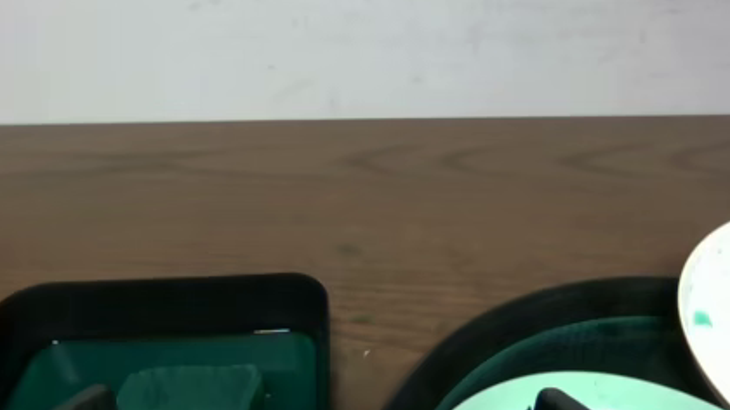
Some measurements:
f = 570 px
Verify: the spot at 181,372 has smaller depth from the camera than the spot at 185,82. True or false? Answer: True.
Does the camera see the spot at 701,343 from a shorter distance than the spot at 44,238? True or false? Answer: True.
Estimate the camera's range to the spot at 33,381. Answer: 12.1 inches.
